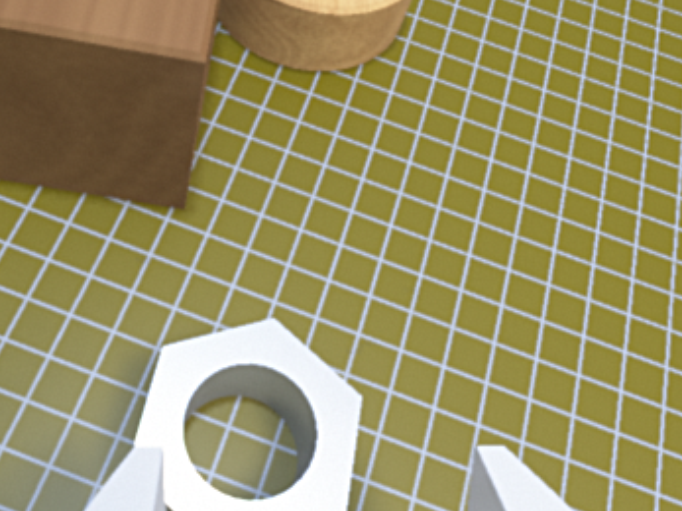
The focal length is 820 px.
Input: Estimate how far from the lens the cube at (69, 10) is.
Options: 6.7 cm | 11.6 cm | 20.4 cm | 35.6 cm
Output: 11.6 cm
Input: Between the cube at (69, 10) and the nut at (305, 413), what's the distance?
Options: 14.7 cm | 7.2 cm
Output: 7.2 cm
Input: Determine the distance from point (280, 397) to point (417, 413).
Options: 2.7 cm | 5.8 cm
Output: 2.7 cm
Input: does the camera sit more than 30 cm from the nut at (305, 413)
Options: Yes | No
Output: No
